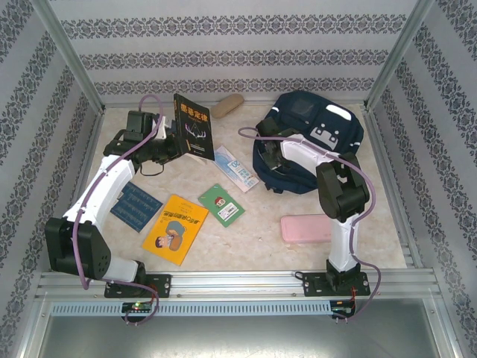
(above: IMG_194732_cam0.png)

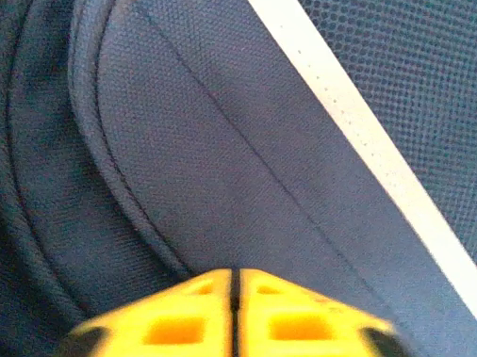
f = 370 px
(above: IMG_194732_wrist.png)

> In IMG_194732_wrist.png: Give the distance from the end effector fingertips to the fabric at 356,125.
Around 5cm
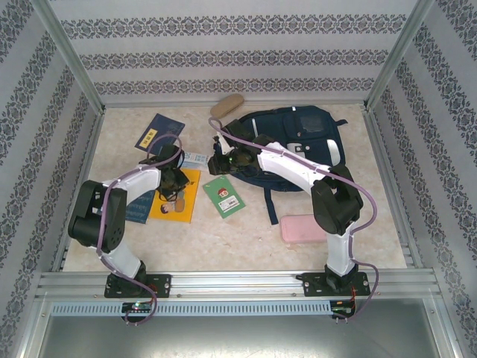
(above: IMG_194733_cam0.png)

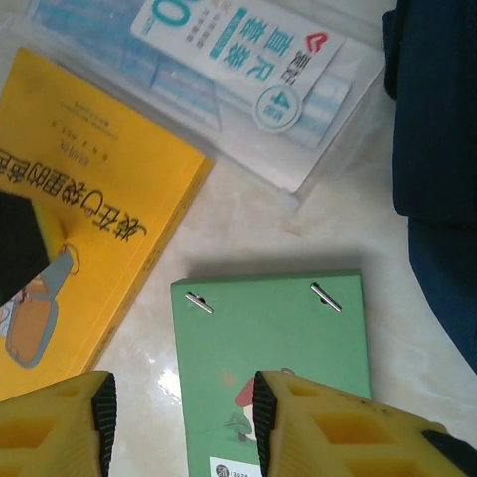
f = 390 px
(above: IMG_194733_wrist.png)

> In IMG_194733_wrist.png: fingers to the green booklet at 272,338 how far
Around 10cm
